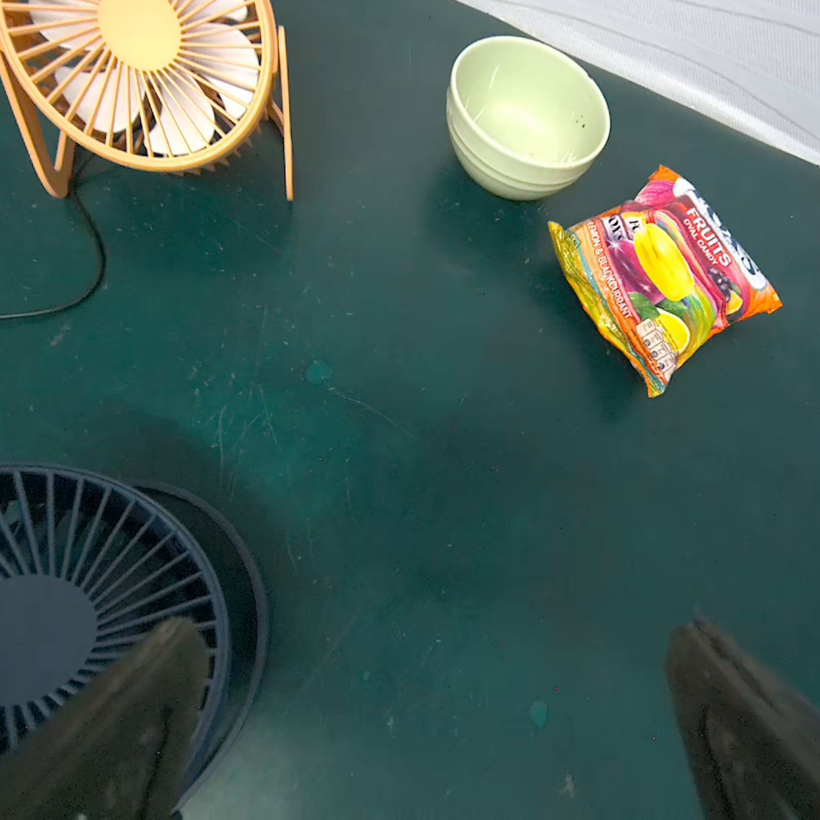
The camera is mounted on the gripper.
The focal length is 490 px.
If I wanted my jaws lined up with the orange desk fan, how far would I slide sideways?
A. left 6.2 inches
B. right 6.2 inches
A
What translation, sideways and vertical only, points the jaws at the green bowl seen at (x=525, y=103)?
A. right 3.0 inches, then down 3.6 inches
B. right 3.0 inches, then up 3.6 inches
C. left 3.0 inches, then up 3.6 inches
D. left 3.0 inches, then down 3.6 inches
B
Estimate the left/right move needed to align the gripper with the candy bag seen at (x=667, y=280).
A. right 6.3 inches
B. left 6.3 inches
A
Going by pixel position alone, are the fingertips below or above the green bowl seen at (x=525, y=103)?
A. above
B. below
B
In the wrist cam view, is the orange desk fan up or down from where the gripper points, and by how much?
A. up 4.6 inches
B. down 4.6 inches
A
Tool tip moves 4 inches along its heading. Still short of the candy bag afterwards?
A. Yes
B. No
A
